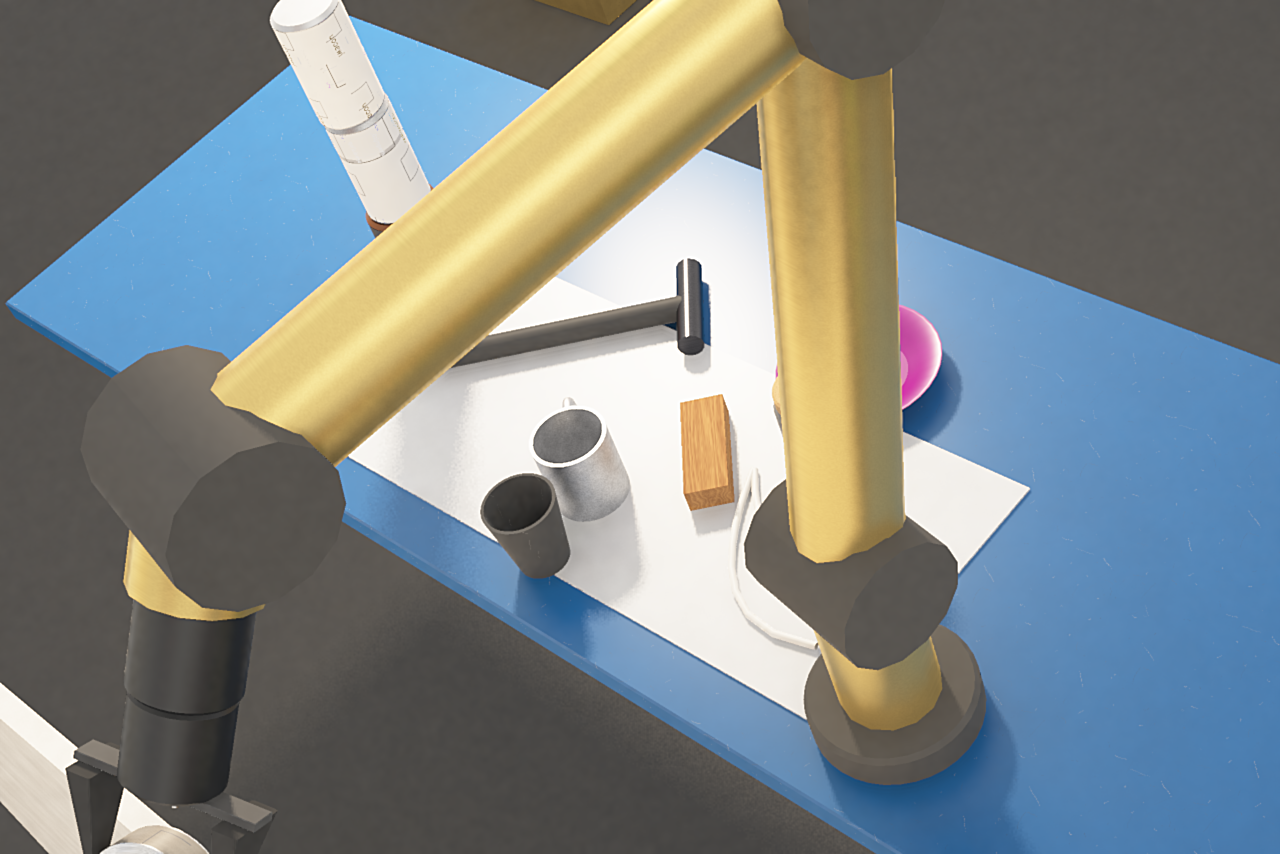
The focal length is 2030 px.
(1) Longest visible extent of the mug at (585, 477), in metres? Digits only.
Solution: 0.11
(2) How wide should I open the fingers to get around the mug at (585, 477), in metres? Digits only.
Solution: 0.07
(3) Distance between the can at (328, 61) and the mug at (585, 477) please
Answer in metres. Digits only.
Solution: 0.44
(4) Estimate, in the real 3D scene, the distance from the cup at (527, 523) to the hammer at (610, 323). Answer in metres. Digits only.
Solution: 0.25
